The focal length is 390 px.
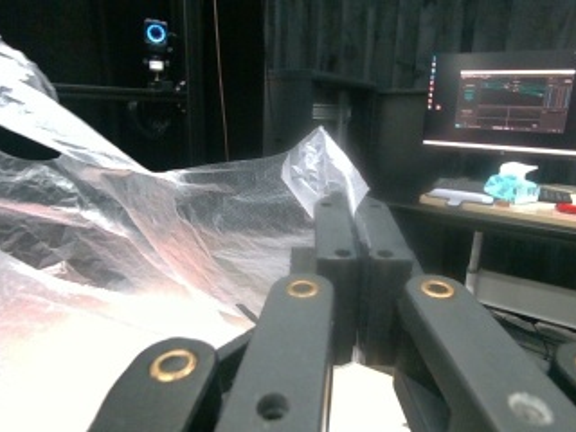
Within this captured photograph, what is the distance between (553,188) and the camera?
134.8cm

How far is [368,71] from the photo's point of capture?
2.027m

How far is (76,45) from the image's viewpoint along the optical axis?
4.544 ft

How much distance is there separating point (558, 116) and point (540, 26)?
0.561 meters

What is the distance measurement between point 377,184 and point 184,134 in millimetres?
1022

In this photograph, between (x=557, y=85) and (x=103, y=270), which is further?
(x=557, y=85)

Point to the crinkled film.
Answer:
(323, 175)

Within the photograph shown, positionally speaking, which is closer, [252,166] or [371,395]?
[252,166]

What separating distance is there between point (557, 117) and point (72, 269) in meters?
1.504

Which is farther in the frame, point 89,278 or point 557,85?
point 557,85

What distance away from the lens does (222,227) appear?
6.86 inches

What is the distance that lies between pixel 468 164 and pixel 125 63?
4.789 feet

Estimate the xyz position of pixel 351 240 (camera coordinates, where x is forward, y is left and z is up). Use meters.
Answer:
(0.088, -0.015, -0.005)

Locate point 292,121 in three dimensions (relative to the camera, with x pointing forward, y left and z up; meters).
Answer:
(1.542, -0.021, 0.371)

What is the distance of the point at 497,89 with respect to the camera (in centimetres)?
133.7

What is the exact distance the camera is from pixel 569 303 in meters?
1.380

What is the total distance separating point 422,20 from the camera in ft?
5.982

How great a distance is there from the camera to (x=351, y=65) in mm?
2075
